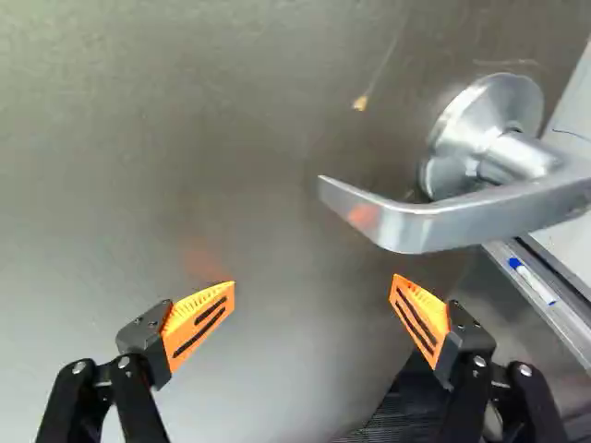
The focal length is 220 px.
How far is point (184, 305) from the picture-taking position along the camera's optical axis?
5.41 inches

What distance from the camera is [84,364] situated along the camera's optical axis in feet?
0.33

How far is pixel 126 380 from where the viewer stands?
3.66 inches

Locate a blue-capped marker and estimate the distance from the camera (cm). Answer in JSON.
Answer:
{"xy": [533, 280], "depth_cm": 45.8}

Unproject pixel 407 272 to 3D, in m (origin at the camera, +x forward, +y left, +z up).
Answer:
(0.218, -0.103, -0.042)

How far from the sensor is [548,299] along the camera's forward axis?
43.1 centimetres

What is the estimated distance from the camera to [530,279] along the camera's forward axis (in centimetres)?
46.1

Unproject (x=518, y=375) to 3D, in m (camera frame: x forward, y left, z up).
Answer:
(0.096, -0.097, -0.066)

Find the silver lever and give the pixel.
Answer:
[415,227]

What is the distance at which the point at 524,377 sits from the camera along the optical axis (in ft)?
0.31

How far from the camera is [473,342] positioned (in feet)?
0.36

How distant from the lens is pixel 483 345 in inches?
4.19

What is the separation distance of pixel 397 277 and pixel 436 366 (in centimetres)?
6.9
